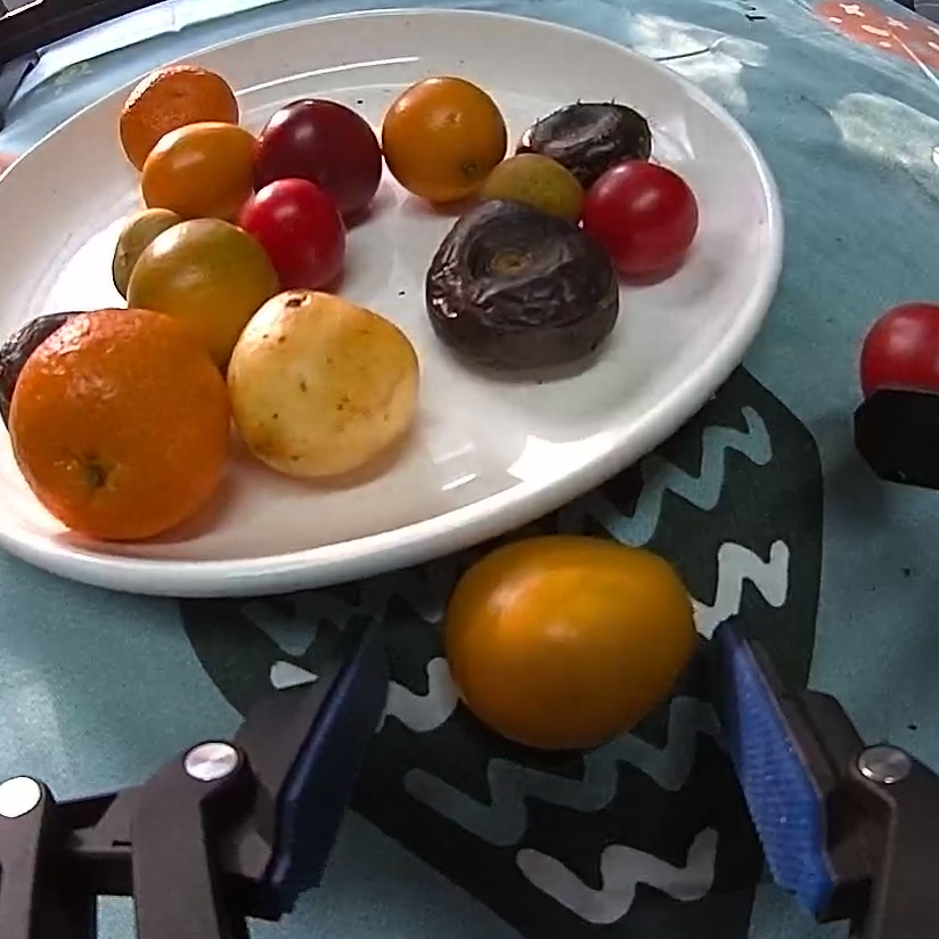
Q1. To shove the tomato at 922,343 toward the middle of the image, which side of it do you press on, left or right?
A1. right

Q2. In the camera's view, which way would the dark fruit at 523,292 need to slide to line up with the tomato at 922,343: right or left?
A2. right

